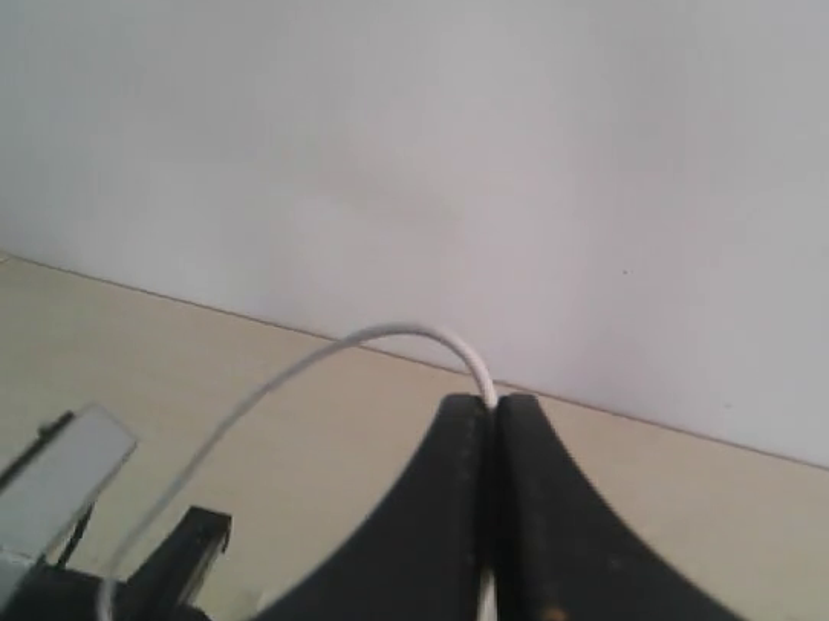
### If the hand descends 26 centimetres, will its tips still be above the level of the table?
yes

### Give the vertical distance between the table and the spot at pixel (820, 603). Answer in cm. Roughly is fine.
0

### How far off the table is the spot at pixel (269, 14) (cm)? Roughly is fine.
35

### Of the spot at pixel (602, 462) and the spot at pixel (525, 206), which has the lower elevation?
spot at pixel (602, 462)

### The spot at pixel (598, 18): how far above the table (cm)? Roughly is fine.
37

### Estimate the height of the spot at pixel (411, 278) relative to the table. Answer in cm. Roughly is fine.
11

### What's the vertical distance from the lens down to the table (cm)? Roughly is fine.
55

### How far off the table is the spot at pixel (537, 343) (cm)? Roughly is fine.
7

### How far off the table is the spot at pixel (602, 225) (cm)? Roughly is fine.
21

